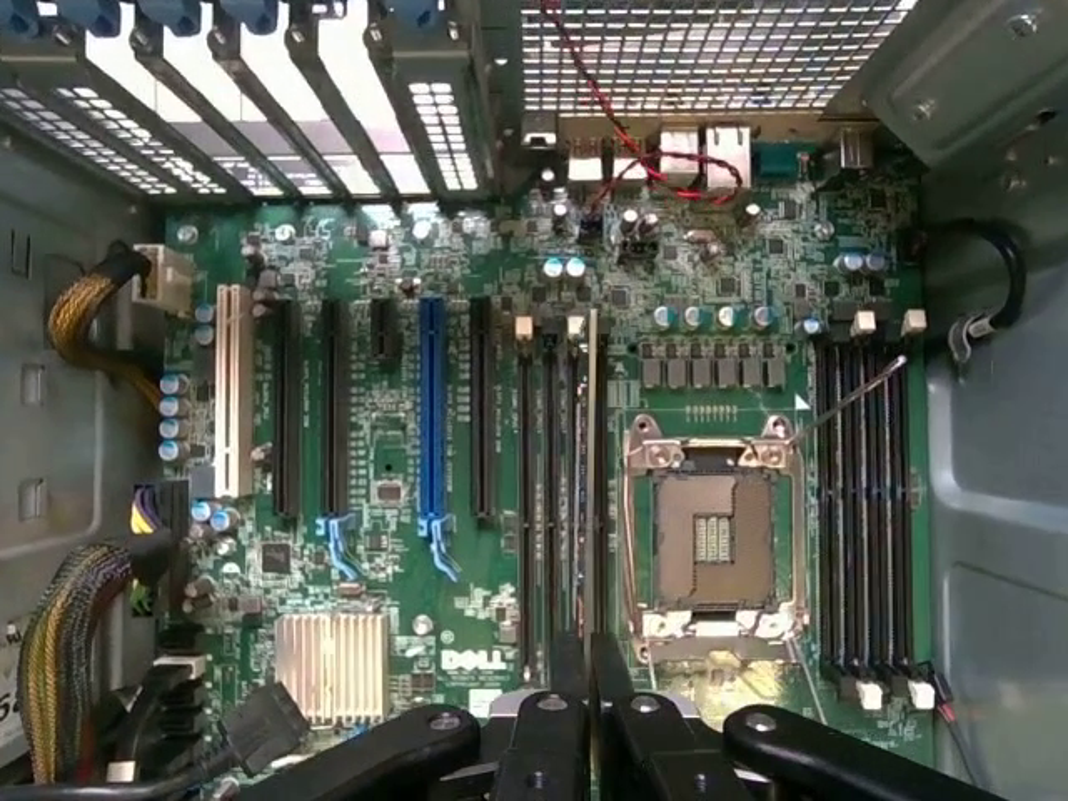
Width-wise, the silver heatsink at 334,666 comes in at 0.045 metres.
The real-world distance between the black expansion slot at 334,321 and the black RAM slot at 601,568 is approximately 0.149 metres.
